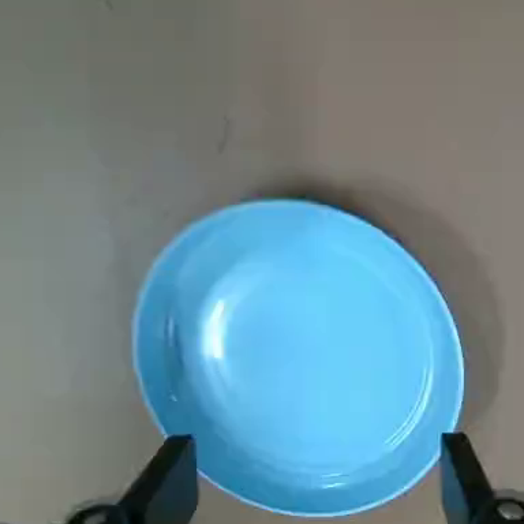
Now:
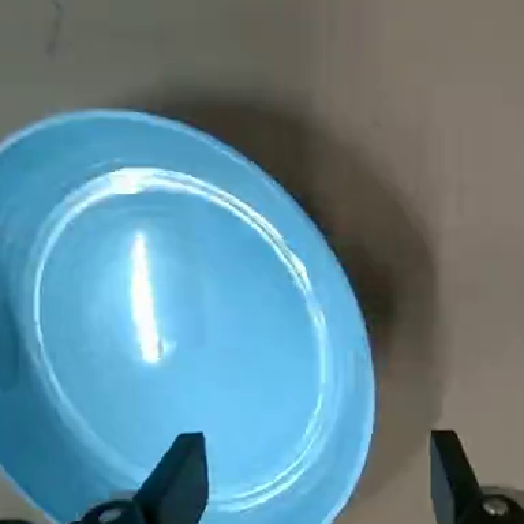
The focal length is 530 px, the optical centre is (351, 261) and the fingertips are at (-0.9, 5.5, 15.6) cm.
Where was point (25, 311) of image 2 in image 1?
[190, 336]
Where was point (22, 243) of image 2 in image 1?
[196, 289]
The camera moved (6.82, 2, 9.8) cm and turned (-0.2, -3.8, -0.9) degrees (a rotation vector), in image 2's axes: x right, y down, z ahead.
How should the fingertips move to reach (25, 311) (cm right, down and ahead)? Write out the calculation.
In image 1: (190, 336)
Lens distortion: small
Corrected for the turn = (190, 336) rotated by (0.2, 3.8, 0.9) degrees = (227, 331)
Disparity in x = 227 - 25 = 202 px
Pixels from centre = 227 - 351 = -124 px
Depth = (focal length × move right - pixels from centre × move ahead) / disparity = (530 × 6.82 - (-124) × 9.8) / 202 = (3614.6 - (-1215.2)) / 202 = 4829.8 / 202 = 23.9 cm
Right of the camera = (x - centre x) × depth / focal length = (25 - 351) × 23.9 / 530 = -14.7 cm
Down from the camera = (y - centre y) × depth / focal length = (311 - 261) × 23.9 / 530 = 2.3 cm
Offset = (right, down, depth) - fingertips = (-14.7, 2.3, 23.9) - (-0.9, 5.5, 15.6) = (-13.8, -3.2, 8.3) cm
If I closed now, would that point be between the fingertips? no
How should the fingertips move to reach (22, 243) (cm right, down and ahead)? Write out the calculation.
In image 1: (196, 289)
Lens distortion: small
Corrected for the turn = (196, 289) rotated by (0.2, 3.8, 0.9) degrees = (233, 285)
Disparity in x = 233 - 22 = 211 px
Pixels from centre = 233 - 351 = -118 px
Depth = (focal length × move right - pixels from centre × move ahead) / disparity = (530 × 6.82 - (-118) × 9.8) / 211 = (3614.6 - (-1156.4)) / 211 = 4771 / 211 = 22.6 cm
Right of the camera ≈ -14.2 cm
Down from the camera ≈ -0.8 cm
Offset = (right, down, depth) - fingertips = (-14.2, -0.8, 22.6) - (-0.9, 5.5, 15.6) = (-13.3, -6.3, 7.0) cm
If I closed now, would that point be between the fingertips? no
